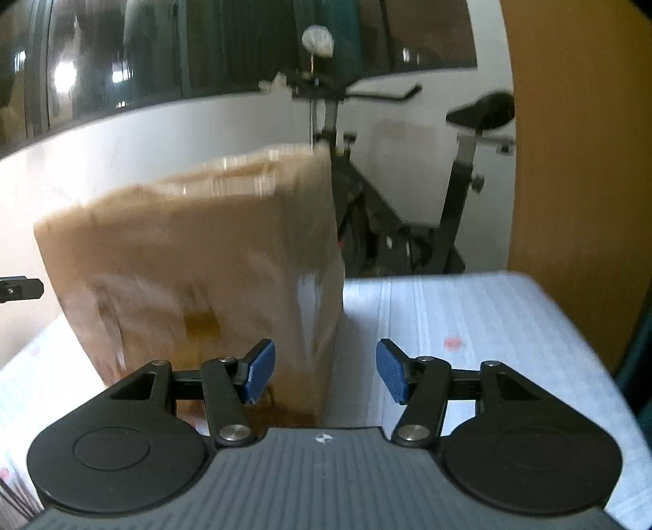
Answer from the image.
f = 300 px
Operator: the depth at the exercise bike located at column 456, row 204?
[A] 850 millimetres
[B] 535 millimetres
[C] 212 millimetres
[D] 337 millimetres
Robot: A
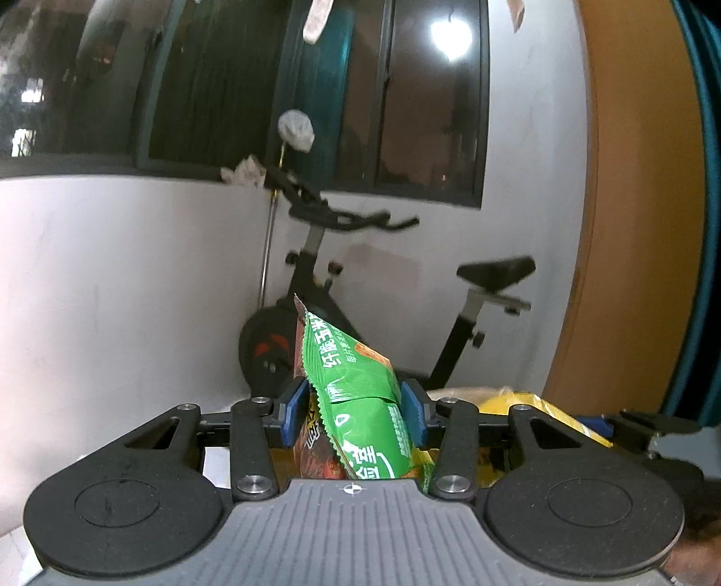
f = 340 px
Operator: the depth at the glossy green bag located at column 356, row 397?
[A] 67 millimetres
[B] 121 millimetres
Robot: B
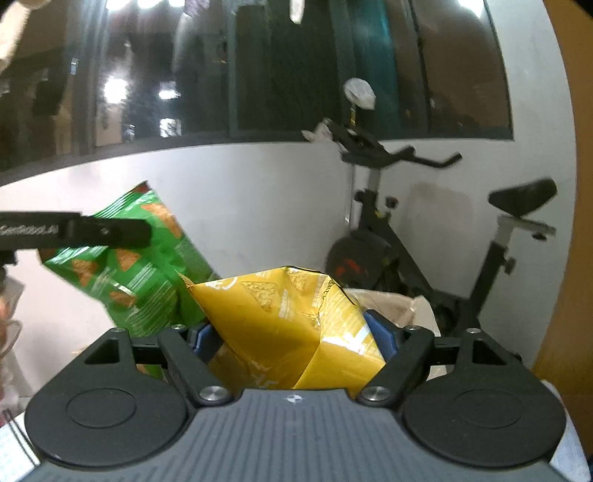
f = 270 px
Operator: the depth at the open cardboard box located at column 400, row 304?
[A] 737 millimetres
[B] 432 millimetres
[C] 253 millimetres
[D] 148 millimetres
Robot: C
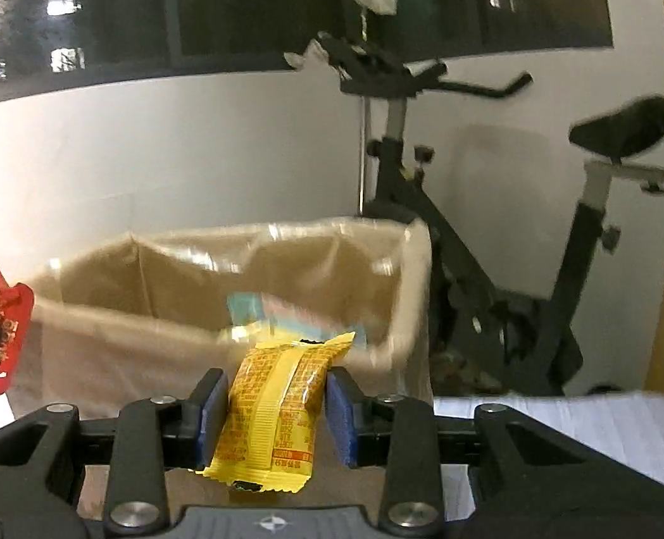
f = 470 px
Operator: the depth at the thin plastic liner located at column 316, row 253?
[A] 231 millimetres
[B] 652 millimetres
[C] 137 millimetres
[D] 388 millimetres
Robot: D
